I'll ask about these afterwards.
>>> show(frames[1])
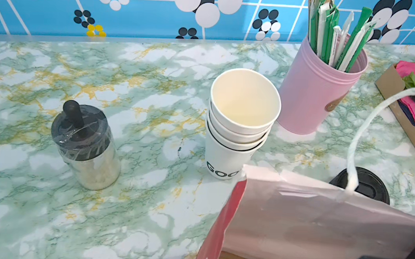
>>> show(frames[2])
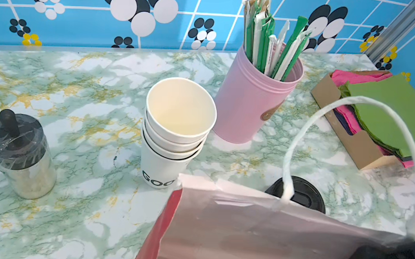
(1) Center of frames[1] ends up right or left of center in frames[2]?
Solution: left
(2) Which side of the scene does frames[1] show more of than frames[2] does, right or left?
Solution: left
